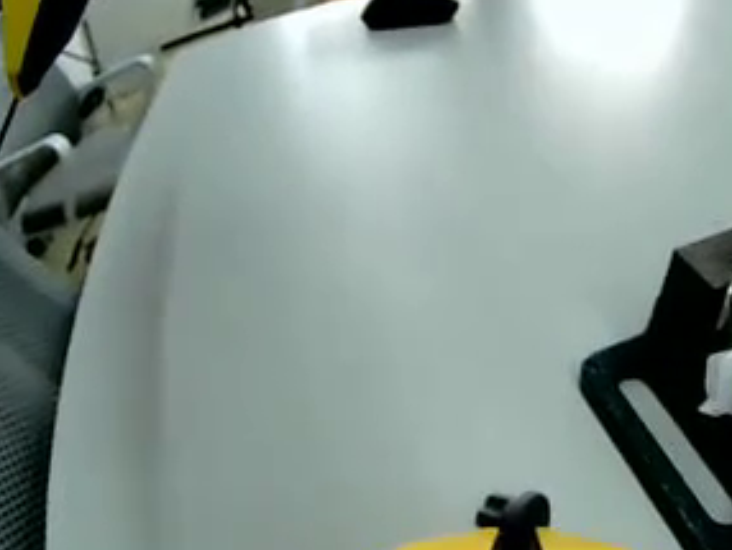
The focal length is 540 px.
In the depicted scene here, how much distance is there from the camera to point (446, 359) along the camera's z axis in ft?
0.582

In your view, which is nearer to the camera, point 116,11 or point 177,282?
point 177,282

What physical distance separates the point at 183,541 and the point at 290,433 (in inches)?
1.99

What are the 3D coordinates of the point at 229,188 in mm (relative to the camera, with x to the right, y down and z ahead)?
(-80, -48, 302)

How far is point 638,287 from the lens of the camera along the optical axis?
182 millimetres

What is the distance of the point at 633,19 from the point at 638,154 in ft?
0.924

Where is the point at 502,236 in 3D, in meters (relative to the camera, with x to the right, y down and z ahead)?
(0.057, -0.016, 0.220)

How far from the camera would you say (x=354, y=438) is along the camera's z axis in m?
0.162

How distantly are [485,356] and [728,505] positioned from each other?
91 mm

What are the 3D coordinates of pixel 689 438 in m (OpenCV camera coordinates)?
(0.090, 0.048, 0.130)

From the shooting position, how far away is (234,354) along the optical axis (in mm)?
201

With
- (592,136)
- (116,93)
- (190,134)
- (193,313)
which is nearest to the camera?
(193,313)

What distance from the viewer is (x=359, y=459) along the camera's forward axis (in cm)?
15.6

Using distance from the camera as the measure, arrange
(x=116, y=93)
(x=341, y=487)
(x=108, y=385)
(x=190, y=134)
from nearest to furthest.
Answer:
(x=341, y=487)
(x=108, y=385)
(x=190, y=134)
(x=116, y=93)

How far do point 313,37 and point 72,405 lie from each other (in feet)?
1.428

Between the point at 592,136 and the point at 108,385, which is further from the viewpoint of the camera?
the point at 592,136

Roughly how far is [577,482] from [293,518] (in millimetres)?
82

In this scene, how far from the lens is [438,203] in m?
0.248

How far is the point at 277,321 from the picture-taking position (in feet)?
0.689

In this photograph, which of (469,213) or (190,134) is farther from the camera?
(190,134)

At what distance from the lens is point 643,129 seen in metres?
0.269

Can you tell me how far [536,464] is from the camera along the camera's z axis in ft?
0.463

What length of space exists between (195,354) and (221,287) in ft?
0.123
